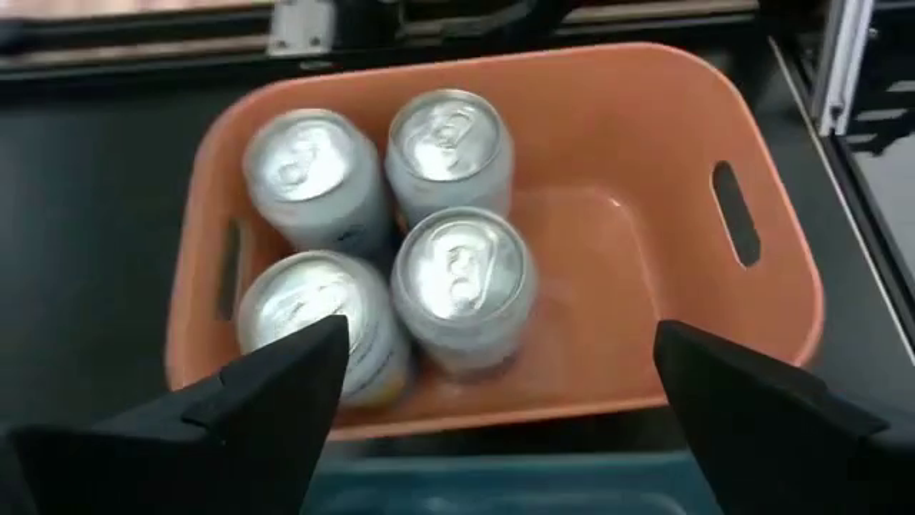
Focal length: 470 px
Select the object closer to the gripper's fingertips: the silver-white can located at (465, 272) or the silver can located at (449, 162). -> silver-white can
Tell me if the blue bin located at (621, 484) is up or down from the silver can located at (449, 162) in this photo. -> down
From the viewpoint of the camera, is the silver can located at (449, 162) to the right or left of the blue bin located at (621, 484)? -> left
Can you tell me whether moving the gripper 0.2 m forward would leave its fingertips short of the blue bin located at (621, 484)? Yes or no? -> No
